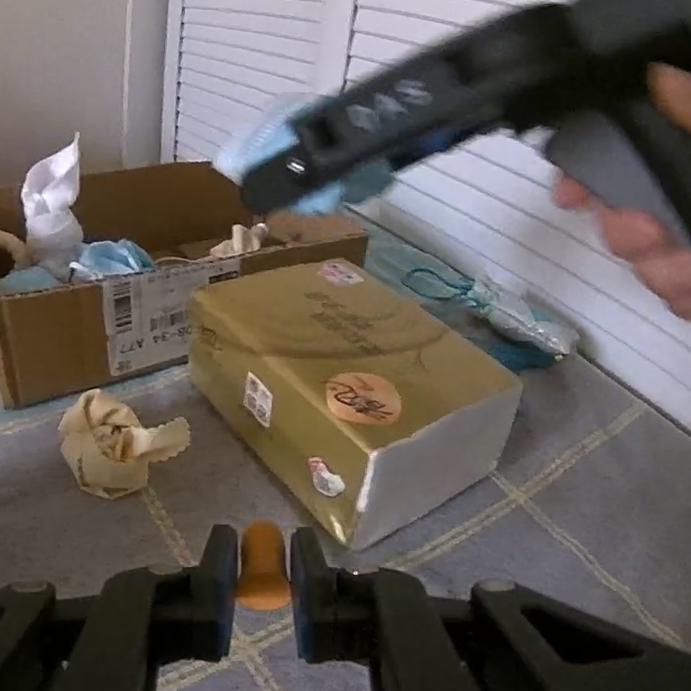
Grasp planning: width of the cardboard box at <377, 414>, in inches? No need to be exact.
Just about 6in.

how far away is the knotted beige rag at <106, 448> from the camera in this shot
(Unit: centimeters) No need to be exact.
Looks like 25cm.

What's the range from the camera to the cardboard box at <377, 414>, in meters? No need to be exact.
0.23m from the camera.

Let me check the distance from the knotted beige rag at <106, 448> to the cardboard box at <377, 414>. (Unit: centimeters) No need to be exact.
Best guess: 11cm.

